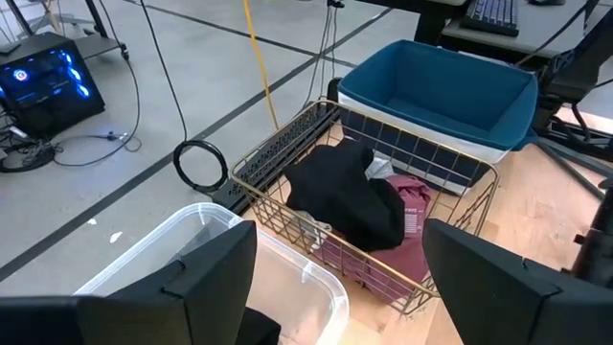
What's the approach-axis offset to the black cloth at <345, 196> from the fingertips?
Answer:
0.222 m
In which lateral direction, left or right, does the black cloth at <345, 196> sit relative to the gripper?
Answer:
Right
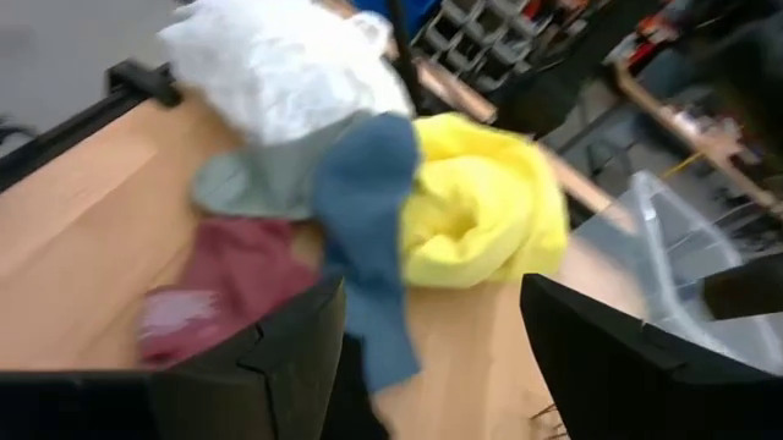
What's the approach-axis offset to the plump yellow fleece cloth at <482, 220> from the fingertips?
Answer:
0.233 m
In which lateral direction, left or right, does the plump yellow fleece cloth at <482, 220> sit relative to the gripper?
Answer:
Right
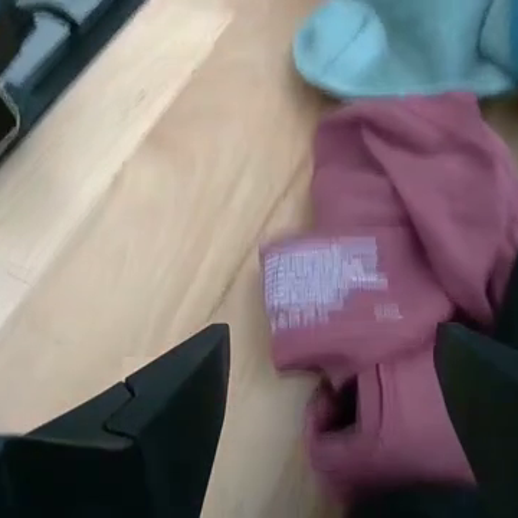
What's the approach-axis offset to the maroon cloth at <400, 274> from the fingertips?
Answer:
0.055 m
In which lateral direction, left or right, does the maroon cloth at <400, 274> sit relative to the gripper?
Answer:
Right
